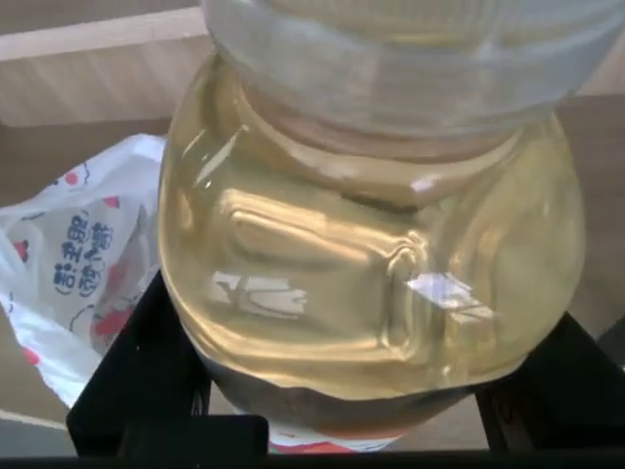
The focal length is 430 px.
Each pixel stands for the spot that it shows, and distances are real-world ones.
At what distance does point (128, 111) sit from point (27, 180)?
21.9 cm

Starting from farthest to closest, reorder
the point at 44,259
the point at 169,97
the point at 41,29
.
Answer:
the point at 169,97, the point at 44,259, the point at 41,29

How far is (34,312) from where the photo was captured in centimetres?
39.2

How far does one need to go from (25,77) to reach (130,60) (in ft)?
0.731

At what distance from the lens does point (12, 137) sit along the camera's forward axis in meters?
0.798

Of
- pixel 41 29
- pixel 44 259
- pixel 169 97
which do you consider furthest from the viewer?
pixel 169 97

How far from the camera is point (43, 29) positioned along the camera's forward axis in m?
0.368

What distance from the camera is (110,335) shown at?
0.505 m

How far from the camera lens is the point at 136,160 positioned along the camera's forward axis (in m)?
0.530

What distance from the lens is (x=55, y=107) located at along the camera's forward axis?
729mm

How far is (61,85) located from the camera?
2.226ft

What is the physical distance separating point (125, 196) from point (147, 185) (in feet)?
0.152

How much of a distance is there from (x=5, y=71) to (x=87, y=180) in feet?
1.173

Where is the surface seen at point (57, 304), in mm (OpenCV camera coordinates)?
(-300, 82, 477)

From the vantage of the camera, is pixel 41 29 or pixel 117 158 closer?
pixel 41 29

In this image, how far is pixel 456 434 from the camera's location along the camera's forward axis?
0.378 metres

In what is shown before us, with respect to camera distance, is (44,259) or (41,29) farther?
(44,259)

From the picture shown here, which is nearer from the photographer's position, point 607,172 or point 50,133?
point 607,172

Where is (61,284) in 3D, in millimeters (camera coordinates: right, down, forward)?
(-306, 61, 493)

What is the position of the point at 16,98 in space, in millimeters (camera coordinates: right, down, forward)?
(-538, -247, 727)

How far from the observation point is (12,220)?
1.418 feet

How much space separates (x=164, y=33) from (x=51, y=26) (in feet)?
0.388

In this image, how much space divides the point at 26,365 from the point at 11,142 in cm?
50.2
